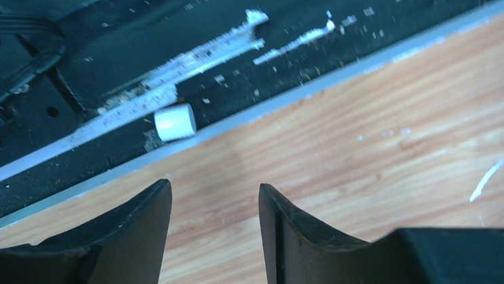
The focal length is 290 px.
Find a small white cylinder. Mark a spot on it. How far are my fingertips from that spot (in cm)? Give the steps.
Where the fingertips would meet: at (213, 189), depth ≈ 14.9 cm
Small white cylinder: at (175, 122), depth ≈ 17.0 cm
Ahead = object depth − fingertip depth = 17.0 − 14.9 = 2.1 cm
Right of the fingertips ≈ -2.3 cm
Down from the fingertips ≈ -3.7 cm
Distance = √(ahead² + right² + down²) = √(2.1² + (-2.3)² + (-3.7)²) = 4.8 cm
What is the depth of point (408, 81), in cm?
15.9
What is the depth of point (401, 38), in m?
0.15
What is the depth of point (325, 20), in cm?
14.2
